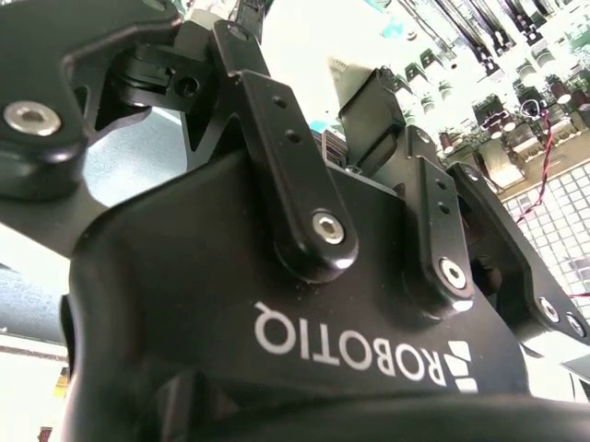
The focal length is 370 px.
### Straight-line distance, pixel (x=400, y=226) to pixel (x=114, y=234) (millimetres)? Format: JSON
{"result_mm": 70}

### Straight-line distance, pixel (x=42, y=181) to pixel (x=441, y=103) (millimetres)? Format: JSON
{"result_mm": 220}

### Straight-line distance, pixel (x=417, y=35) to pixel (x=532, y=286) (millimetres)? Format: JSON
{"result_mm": 146}

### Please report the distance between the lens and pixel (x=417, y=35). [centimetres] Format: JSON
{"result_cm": 19.2}

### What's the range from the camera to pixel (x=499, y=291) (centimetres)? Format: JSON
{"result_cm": 11.3}

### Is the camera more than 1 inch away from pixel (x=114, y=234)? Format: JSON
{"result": true}

